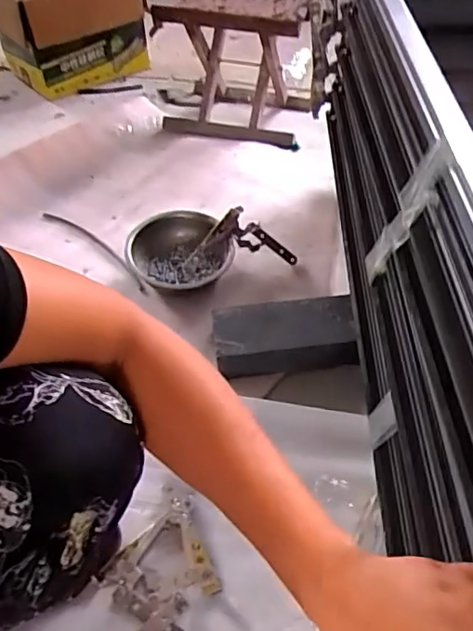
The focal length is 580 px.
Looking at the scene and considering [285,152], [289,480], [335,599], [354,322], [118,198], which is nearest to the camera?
[335,599]

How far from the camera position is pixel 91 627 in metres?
0.632

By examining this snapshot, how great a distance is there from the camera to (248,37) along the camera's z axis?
1.810m

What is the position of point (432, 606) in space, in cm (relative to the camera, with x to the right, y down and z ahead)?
(11.8, 17.6, 33.5)

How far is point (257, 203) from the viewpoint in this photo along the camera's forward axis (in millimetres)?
1225

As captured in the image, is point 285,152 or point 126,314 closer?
point 126,314

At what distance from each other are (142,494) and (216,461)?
1.337 feet

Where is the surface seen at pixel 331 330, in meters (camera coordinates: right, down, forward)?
(0.146, 0.023, 0.878)

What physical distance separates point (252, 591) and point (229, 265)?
0.548 m

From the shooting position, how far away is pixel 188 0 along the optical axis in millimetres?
1385

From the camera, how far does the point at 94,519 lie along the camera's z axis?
1.122 ft

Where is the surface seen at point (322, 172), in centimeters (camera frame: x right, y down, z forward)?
(19.4, -31.8, 129.2)

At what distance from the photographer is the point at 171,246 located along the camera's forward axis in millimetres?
1081

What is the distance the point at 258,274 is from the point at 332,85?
41.4 cm

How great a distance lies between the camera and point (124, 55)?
159.4 centimetres

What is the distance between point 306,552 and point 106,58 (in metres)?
1.538

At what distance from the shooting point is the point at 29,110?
153.4 cm

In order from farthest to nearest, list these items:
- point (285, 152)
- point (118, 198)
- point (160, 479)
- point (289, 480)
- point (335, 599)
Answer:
point (285, 152), point (118, 198), point (160, 479), point (289, 480), point (335, 599)

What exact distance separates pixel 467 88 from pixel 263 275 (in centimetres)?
51.6

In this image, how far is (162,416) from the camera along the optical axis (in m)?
0.385

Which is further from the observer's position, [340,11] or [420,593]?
[340,11]

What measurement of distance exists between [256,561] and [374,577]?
38.0 cm

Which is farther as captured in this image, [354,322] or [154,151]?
[154,151]
